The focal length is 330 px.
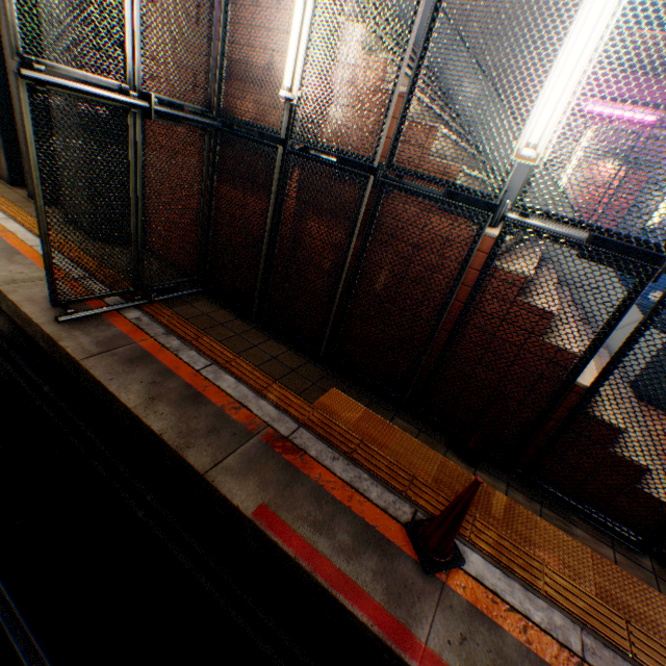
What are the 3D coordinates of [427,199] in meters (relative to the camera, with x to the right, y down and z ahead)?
(0.93, -1.32, 3.28)

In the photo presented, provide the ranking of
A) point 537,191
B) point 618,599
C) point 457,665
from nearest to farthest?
point 457,665, point 618,599, point 537,191

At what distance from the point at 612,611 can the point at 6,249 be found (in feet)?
28.0

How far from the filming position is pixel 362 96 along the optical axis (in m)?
3.58

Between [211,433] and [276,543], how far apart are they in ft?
3.89

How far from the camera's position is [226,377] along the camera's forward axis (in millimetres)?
3932

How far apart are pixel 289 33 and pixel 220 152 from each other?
162cm

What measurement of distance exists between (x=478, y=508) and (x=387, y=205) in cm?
329

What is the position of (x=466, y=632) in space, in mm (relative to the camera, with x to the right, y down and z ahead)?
(933, 2088, 2324)

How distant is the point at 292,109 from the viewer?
3725 mm

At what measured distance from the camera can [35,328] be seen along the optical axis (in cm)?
401

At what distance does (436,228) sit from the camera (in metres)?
3.57

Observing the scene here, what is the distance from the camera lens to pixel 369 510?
2.94 meters

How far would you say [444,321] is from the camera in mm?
3809

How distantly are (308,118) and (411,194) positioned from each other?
4.87 feet

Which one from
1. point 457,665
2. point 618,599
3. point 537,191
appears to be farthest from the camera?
point 537,191

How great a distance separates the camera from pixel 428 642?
221cm

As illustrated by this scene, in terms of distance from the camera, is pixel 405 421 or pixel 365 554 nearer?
pixel 365 554

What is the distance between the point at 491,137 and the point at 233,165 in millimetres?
4985

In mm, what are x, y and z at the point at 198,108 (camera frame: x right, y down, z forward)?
(-1772, -2949, 4379)

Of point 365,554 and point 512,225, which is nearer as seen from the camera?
point 365,554

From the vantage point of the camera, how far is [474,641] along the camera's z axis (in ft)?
7.50
